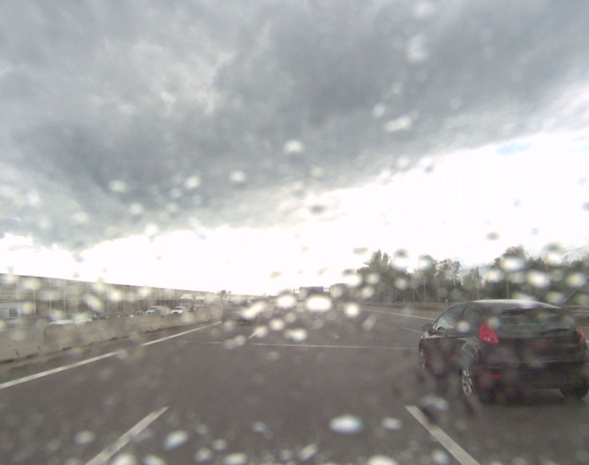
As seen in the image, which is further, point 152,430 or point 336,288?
point 336,288

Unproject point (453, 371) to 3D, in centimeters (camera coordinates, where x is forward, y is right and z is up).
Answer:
(740, 251, -217)

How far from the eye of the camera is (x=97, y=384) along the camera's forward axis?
8.93m

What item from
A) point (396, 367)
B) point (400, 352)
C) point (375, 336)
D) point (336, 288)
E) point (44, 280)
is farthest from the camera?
point (336, 288)

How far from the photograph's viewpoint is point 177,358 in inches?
502

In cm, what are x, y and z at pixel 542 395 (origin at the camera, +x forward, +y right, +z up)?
(512, 273, -177)

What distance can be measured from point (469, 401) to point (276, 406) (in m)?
2.79

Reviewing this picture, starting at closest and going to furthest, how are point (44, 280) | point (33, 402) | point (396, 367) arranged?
point (33, 402) < point (396, 367) < point (44, 280)

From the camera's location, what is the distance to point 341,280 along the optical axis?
76.3 m

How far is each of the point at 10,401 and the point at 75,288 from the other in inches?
2872

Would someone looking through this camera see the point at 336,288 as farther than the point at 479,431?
Yes

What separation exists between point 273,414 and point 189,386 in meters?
2.77

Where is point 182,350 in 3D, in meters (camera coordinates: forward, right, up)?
(14.76, -3.51, -3.66)

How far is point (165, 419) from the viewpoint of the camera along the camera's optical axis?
594 centimetres

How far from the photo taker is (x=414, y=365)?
10581mm

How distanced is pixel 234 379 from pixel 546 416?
18.2ft

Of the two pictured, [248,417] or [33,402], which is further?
[33,402]

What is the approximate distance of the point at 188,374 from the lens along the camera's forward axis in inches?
394

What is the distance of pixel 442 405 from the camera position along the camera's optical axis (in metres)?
6.60

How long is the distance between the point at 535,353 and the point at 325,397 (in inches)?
123

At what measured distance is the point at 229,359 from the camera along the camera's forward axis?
12.2 metres

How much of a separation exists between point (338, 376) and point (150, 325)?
55.4 feet

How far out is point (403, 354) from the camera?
1263 cm
